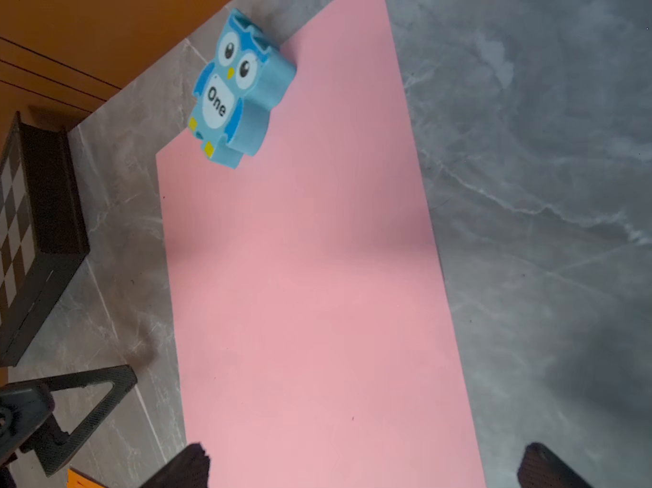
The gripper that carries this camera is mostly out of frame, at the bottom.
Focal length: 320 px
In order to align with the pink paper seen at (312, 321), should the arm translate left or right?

left

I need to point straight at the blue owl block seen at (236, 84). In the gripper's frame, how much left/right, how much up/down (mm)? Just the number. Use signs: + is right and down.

(-74, -99)

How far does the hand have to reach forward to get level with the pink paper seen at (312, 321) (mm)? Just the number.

83

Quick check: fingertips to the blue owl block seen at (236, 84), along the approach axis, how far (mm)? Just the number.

144

